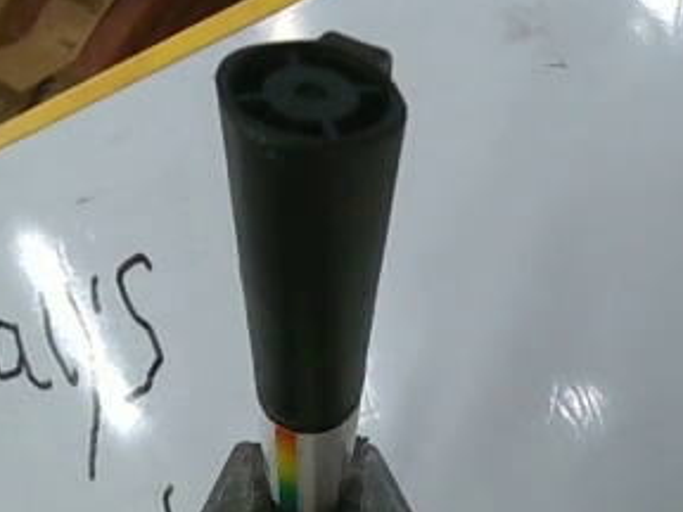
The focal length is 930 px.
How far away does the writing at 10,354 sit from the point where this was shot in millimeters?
273
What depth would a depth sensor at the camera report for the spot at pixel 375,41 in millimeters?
219
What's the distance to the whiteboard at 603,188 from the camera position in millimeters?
208
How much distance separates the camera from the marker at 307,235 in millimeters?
70
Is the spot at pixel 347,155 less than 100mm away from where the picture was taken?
Yes
